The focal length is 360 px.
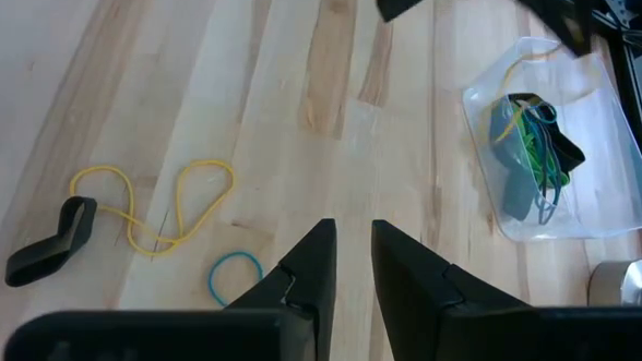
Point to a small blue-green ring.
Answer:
(234, 278)

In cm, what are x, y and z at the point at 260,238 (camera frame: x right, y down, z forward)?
(-4.5, 4.3, 26.4)

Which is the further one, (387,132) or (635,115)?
(635,115)

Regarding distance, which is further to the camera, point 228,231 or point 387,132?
point 387,132

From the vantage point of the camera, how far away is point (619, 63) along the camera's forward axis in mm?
545

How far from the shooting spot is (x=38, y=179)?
22.2cm

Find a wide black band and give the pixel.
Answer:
(51, 240)

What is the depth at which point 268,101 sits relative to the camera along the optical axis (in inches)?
11.76

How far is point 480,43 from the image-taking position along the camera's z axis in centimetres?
43.5

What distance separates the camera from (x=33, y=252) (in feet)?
0.66

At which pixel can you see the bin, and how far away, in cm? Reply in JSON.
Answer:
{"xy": [625, 169], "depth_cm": 47.8}

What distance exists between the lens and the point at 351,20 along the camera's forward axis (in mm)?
362

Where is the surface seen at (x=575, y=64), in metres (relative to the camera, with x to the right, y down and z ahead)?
(0.375, -0.170, 0.507)

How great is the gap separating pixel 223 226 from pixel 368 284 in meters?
0.12

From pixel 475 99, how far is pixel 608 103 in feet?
0.91

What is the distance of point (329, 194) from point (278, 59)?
0.423 feet

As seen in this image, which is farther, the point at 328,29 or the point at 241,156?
the point at 328,29

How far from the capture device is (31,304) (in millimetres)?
204

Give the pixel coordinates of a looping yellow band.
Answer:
[179,207]

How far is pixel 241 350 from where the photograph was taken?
0.114 ft

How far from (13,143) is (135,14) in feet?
0.42
